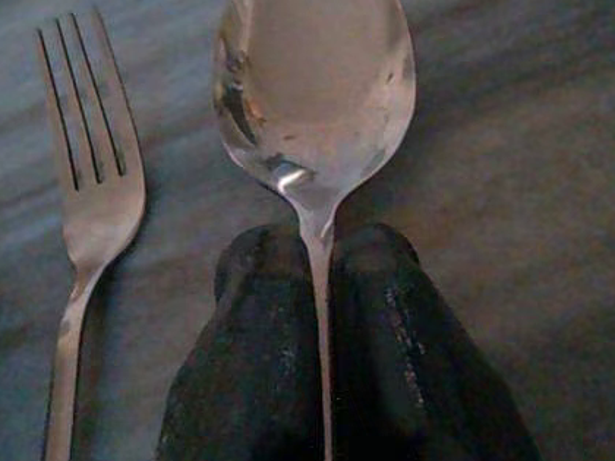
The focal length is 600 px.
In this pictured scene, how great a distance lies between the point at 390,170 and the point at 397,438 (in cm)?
6.7

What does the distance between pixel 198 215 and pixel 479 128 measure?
2.35 inches

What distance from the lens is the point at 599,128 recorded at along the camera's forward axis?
109mm

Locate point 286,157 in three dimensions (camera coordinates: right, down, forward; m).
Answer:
(-0.004, -0.015, 0.120)

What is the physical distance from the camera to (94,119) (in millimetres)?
159

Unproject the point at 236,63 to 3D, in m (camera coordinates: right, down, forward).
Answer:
(-0.015, -0.035, 0.122)

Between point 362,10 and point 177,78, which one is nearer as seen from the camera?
point 362,10

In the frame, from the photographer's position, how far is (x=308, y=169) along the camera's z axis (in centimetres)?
11.9

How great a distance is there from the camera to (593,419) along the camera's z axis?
8.4cm

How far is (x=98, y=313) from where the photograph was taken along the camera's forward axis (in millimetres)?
122

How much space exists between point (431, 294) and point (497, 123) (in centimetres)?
4.8

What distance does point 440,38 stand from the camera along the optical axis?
133 millimetres

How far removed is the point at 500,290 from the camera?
0.098 meters

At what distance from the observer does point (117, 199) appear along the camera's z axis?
137 millimetres

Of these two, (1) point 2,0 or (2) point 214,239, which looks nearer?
(2) point 214,239

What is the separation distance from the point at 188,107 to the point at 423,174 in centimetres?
6.6

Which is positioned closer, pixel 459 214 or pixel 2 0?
pixel 459 214

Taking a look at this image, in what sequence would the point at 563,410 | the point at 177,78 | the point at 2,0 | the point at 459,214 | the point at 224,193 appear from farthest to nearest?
the point at 2,0
the point at 177,78
the point at 224,193
the point at 459,214
the point at 563,410

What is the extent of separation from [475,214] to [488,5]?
0.055 m

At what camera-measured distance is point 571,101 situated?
0.373 ft

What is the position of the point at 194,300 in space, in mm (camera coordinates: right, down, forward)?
(-22, 14, 115)

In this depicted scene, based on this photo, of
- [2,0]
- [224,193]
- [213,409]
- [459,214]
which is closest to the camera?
[213,409]
